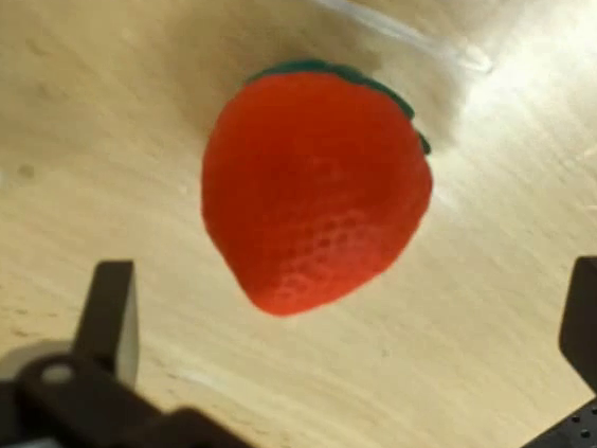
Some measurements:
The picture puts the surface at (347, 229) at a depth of six inches.
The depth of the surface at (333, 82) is six inches.
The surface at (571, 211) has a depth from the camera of eight inches.
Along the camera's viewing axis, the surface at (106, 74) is seven inches out.
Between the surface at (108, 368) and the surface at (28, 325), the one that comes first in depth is the surface at (108, 368).
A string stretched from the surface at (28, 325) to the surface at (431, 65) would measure five inches.
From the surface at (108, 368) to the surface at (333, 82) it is three inches.
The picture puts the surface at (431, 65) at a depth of seven inches.
